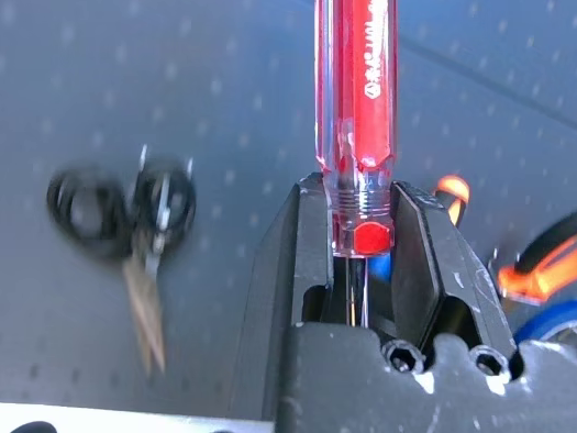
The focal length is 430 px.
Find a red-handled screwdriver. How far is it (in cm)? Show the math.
Position in the image: (354, 70)
Endpoints: (315, 126), (395, 126)
Span in the image = 395 - 315 = 80 px
Real span ≈ 2.1 cm
Distance from the camera = focal length · real span / span in the image = 430 · 2.1 / 80 = 11.3 cm
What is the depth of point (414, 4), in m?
0.24
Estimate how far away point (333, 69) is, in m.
0.11
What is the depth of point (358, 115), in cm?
10.9
